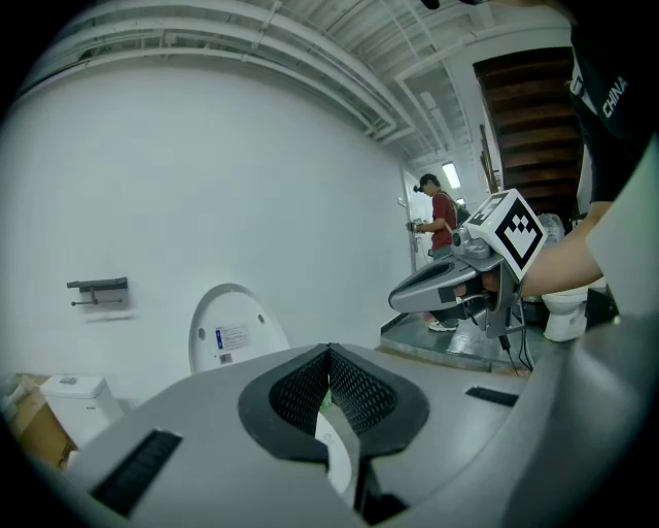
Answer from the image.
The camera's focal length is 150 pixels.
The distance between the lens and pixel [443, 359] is 992 millimeters.
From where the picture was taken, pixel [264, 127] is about 781 millimeters away.
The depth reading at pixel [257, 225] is 780 millimeters.
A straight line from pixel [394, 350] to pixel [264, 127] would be 2093 millimeters long.
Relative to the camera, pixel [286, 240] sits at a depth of 888 millimeters.
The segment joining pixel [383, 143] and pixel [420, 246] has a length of 1606 millimeters.
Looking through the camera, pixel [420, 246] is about 2253 millimeters away.
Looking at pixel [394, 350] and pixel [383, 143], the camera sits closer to pixel [394, 350].
